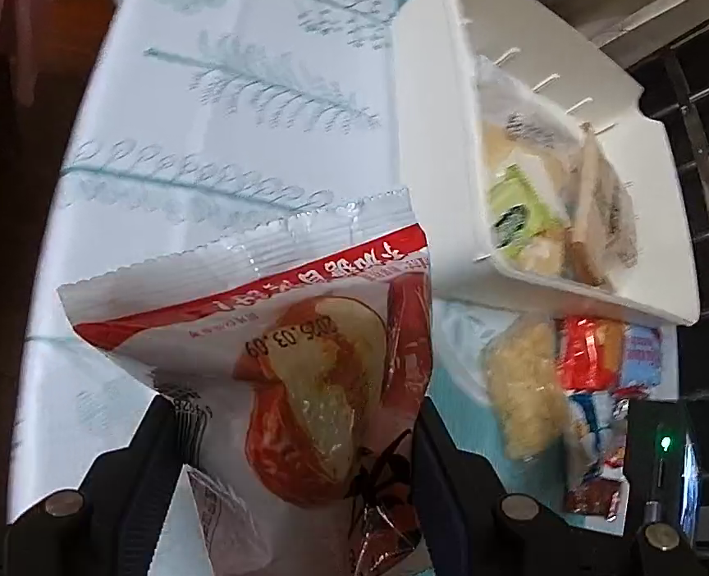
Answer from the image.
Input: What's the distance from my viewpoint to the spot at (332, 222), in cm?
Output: 9.1 centimetres
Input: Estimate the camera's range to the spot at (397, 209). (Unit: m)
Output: 0.095 metres
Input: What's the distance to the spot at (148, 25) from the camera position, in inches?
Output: 10.5 inches
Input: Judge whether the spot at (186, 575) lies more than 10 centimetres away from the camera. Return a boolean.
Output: true
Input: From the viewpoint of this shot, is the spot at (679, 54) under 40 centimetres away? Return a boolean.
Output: false
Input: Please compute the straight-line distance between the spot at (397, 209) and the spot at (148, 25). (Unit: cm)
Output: 26.4 centimetres
